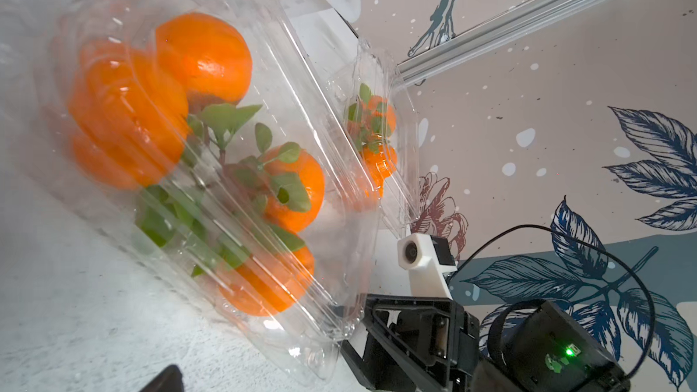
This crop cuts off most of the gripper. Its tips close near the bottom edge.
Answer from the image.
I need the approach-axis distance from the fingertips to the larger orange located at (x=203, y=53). Estimated 116 mm.
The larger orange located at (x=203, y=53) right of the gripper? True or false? False
